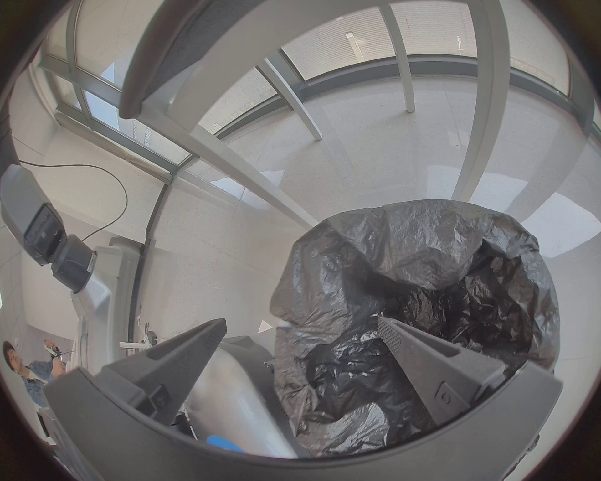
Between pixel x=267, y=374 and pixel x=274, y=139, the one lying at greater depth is pixel x=274, y=139.
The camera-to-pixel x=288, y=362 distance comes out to 12 centimetres.
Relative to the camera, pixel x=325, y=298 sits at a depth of 12 centimetres.
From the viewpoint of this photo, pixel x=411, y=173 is 33 centimetres away.
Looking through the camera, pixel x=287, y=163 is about 61 centimetres away.
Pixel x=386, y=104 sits 43 centimetres from the camera.
